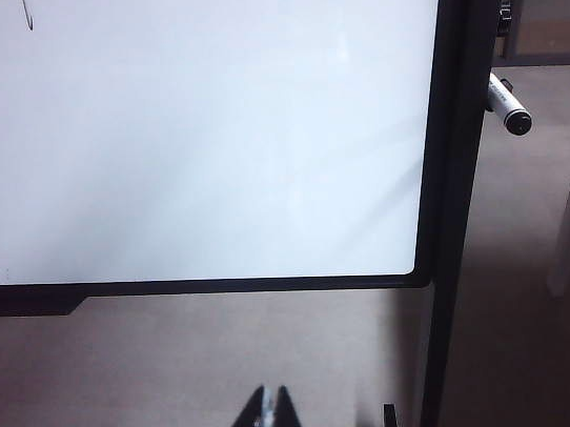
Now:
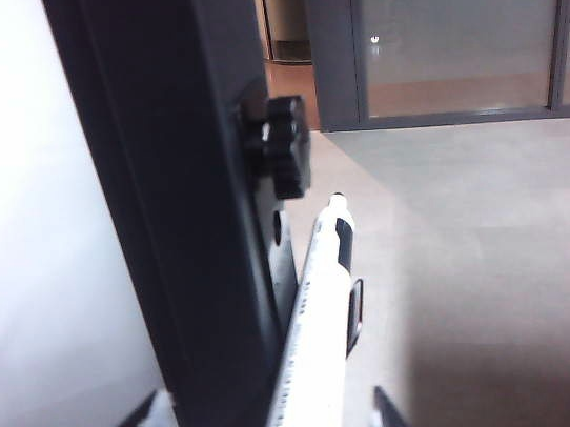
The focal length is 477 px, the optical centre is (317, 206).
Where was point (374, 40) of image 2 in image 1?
out of view
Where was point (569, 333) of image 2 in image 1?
[519, 238]
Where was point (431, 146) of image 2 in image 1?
hidden
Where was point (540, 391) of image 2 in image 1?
[497, 278]
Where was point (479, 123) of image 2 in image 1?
hidden
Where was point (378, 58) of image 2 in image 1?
hidden
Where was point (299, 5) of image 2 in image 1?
out of view
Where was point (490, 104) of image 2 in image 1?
hidden
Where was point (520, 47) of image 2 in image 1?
out of view
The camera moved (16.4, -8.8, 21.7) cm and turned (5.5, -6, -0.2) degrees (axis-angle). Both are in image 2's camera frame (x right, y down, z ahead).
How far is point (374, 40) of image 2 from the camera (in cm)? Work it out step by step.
Match in image 1: out of view, so can't triangulate
Estimated depth ≈ 283.0 cm
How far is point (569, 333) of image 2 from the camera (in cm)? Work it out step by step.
Match in image 1: (519, 238)
Lens distortion: small
Without the rotation = (519, 238) rotated by (-5.5, 6, 0.2) degrees = (584, 288)
Parallax in y = 288 - 333 = -45 px
Pixels from centre = 288 - 206 = 82 px
Depth = (focal length * move down - pixels from centre * move ahead) / parallax = (477 * (-8.8) - 82 * 21.7) / (-45) = (-4197.6 - 1779.4) / (-45) = -5977 / (-45) = 132.8 cm
